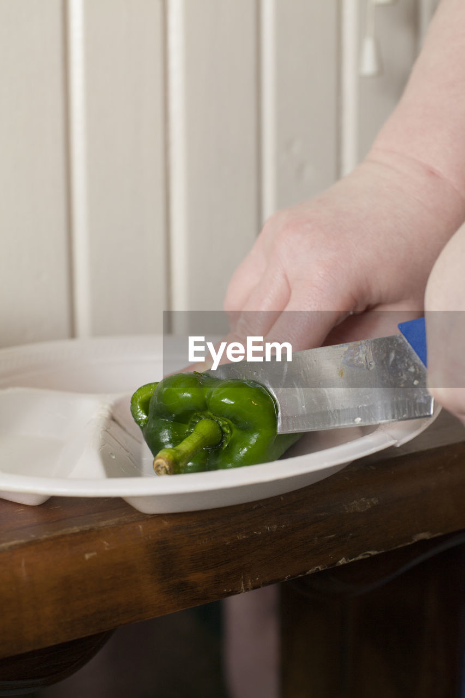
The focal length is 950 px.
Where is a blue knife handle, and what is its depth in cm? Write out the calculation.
Pixel: (415, 336)
Endpoints: (409, 319), (426, 365)
Apparent span = √((426 − 409)² + (365 − 319)²) = 49 px
Actual span ≈ 2.5 cm
Depth = focal length × actual span / apparent span = 950 × 2.5 / 49 = 48.5 cm
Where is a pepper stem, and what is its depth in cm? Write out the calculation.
Pixel: (188, 447)
Endpoints: (156, 471), (218, 424)
Apparent span = √((218 − 156)² + (471 − 424)²) = 78 px
Actual span ≈ 3.9 cm
Depth = focal length × actual span / apparent span = 950 × 3.9 / 78 = 47.5 cm
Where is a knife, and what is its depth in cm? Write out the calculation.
Pixel: (345, 383)
Endpoints: (209, 374), (424, 374)
Apparent span = 424 − 209 = 215 px
Actual span ≈ 11.2 cm
Depth = focal length × actual span / apparent span = 950 × 11.2 / 215 = 49.5 cm
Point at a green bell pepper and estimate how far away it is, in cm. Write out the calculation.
Pixel: (207, 423)
Endpoints: (132, 413), (300, 434)
Apparent span = √((300 − 132)² + (434 − 413)²) = 169 px
Actual span ≈ 9.1 cm
Depth = focal length × actual span / apparent span = 950 × 9.1 / 169 = 51.2 cm
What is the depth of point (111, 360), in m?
0.709
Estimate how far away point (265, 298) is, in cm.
60.8
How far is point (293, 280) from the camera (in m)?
0.594
